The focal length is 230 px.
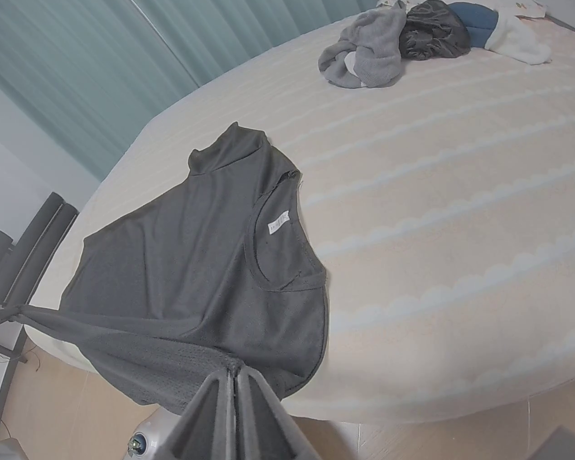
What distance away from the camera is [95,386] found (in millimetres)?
687

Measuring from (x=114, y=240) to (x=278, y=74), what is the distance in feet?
2.303

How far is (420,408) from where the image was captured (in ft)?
0.511

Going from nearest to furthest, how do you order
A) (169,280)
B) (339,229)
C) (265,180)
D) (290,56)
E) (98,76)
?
(339,229)
(169,280)
(265,180)
(290,56)
(98,76)

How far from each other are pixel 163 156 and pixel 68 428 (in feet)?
4.451

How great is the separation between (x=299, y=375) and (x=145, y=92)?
2092 millimetres

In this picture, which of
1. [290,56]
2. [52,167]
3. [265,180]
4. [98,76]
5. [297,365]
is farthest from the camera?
[52,167]

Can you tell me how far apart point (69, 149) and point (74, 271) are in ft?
7.663

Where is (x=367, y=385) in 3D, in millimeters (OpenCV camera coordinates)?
(69, 120, 165)

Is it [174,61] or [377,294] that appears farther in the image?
[174,61]

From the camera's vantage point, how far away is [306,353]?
18.7 cm

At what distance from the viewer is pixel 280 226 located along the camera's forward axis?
0.930 ft

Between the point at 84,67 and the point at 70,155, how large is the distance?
1.059m

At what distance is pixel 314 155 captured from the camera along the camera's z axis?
354mm

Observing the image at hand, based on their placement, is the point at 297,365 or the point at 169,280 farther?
the point at 169,280

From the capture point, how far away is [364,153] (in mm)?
319

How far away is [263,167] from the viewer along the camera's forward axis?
36.9 cm

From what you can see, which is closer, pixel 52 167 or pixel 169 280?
pixel 169 280

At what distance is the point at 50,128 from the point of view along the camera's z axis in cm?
148.0

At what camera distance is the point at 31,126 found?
1.330 metres

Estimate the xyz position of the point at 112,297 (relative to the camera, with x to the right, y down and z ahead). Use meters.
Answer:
(-0.303, 0.118, 0.325)

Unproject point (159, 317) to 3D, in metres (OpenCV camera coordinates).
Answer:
(-0.160, 0.113, 0.257)

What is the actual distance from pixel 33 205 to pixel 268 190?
2.513 m
